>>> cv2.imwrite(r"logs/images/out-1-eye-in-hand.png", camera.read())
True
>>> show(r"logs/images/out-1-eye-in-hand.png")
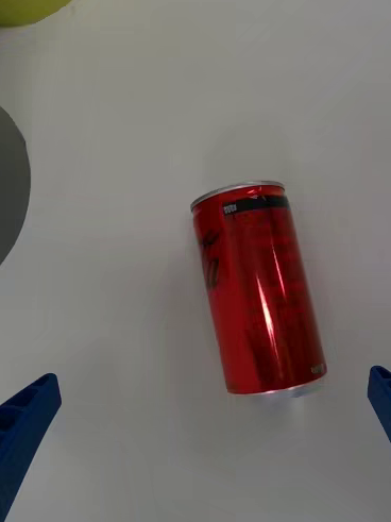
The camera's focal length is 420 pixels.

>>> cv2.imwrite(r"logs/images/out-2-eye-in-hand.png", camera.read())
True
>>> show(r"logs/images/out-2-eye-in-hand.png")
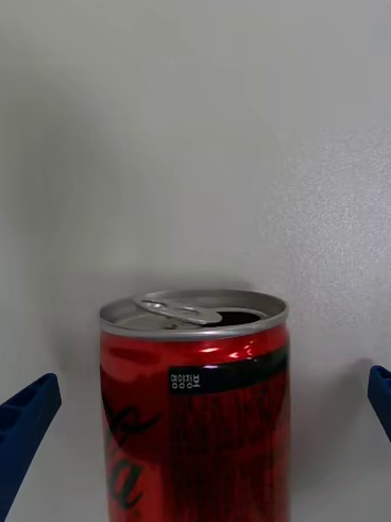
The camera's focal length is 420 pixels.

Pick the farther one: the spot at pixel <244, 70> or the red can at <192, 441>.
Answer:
The spot at pixel <244, 70>
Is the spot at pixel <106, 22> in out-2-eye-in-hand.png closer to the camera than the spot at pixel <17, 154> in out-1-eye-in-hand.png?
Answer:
Yes
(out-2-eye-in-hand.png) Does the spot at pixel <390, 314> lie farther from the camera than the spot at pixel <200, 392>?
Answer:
Yes
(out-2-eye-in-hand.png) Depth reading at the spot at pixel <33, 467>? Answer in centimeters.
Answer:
~15.3 centimetres
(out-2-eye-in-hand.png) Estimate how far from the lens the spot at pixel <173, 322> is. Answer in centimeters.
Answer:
~10.3 centimetres
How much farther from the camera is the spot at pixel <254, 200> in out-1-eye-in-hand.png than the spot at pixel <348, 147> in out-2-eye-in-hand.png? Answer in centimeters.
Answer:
7.1 centimetres
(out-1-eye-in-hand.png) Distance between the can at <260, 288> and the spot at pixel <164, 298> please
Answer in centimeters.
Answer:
~8.5 centimetres
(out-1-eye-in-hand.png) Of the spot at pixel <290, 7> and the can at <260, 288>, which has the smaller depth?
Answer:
The can at <260, 288>
